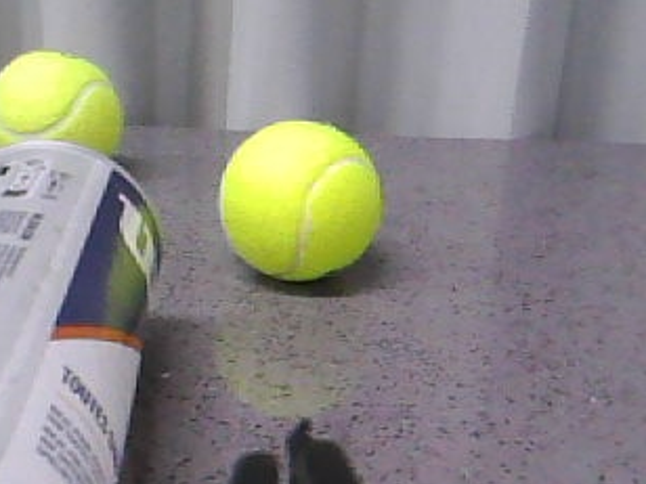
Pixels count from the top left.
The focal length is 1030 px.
Looking through the camera, pixel (x=240, y=330) is about 388 mm away.
Between pixel (x=414, y=369) and pixel (x=334, y=26), the one that lies farther from the camera is pixel (x=334, y=26).
The camera sees pixel (x=149, y=24) at a depth of 655 mm.
Relative to the camera, pixel (x=179, y=256) sits at a depth of 449 mm.
As far as I can tell, pixel (x=173, y=292) is 413 mm from the camera.
The distance from the camera to pixel (x=529, y=432) is 337 mm.
Measured in 3D, the distance from pixel (x=149, y=24) to pixel (x=240, y=330) is 328 mm.
